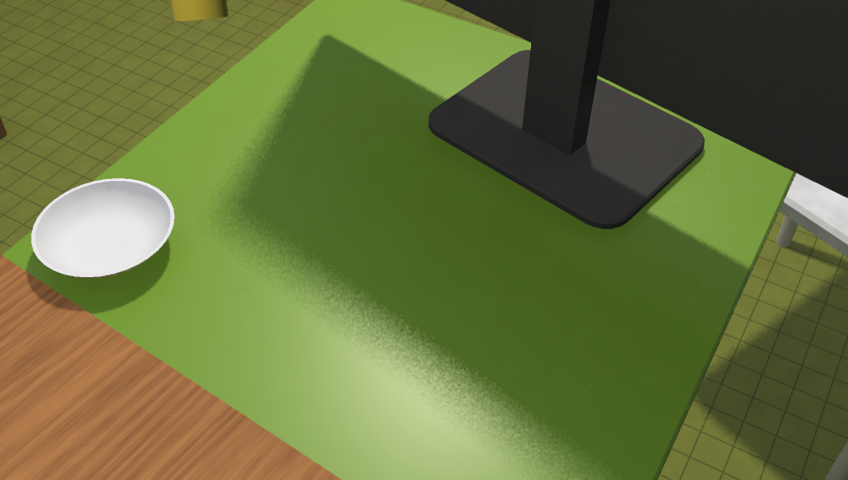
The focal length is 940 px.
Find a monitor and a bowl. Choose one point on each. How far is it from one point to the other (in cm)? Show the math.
Monitor: pixel (670, 61), depth ≈ 75.0 cm
Bowl: pixel (103, 228), depth ≈ 78.9 cm
Difference across the image ≈ 48.4 cm
Depth difference = 78.9 − 75.0 = 3.9 cm
Straight-line distance = √(difference across the image² + depth difference²) = √(48.4² + 3.9²) = 48.6 cm
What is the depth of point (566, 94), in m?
0.811
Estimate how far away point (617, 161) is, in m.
0.845
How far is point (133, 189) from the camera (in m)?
0.802
